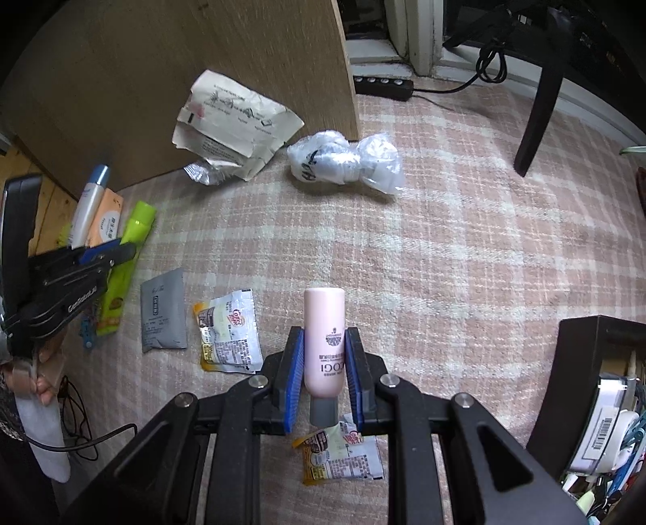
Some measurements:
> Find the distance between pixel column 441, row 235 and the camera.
16.0 cm
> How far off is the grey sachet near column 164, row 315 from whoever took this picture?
19.5 cm
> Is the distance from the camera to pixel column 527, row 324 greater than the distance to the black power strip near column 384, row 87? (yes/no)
no
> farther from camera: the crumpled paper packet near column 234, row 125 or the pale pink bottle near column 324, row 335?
the crumpled paper packet
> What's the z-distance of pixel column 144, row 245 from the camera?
22.9 cm
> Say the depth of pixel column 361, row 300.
16.4 cm
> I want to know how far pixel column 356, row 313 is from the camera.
16.3 cm
